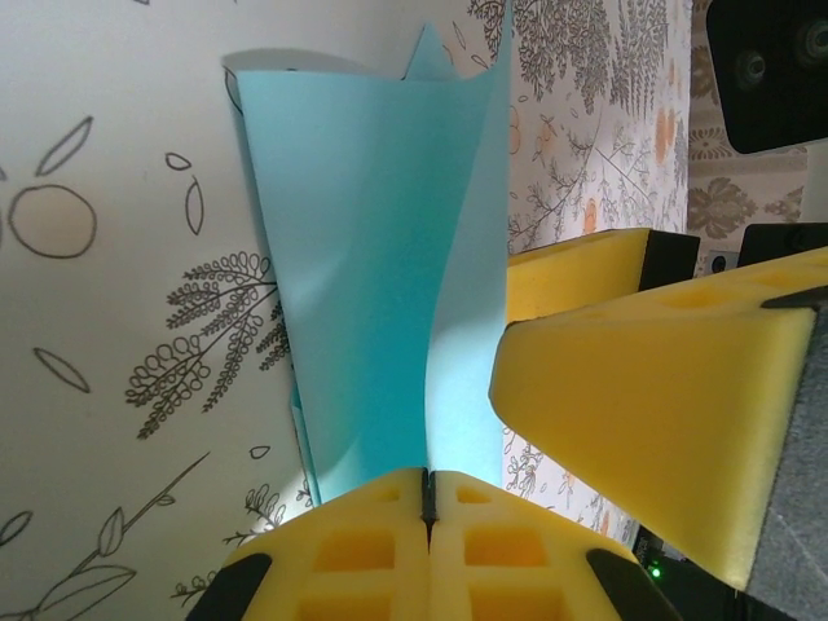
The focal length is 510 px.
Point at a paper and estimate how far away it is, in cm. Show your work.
Location: (383, 174)
Edges: (278, 285), (505, 249)
Size in the image = √((505 - 278)² + (285 - 249)²) = 230 px
Real size ≈ 4.3 cm
Depth = focal length × real size / size in the image = 510 × 4.3 / 230 = 9.5 cm
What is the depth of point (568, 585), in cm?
5.6
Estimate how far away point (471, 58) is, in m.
0.14
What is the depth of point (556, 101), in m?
0.19
